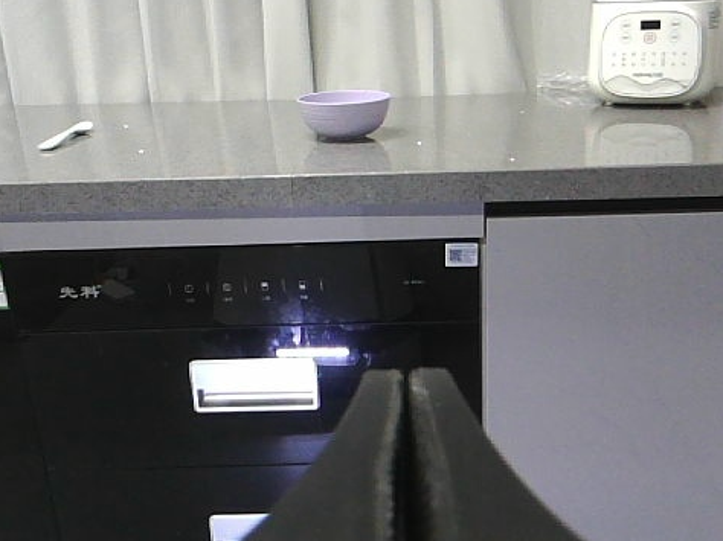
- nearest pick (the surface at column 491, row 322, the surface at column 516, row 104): surface at column 491, row 322
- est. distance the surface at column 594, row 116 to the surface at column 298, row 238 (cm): 52.3
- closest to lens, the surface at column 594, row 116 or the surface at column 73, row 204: surface at column 73, row 204
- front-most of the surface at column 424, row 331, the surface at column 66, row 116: surface at column 424, row 331
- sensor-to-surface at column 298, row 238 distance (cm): 91.4
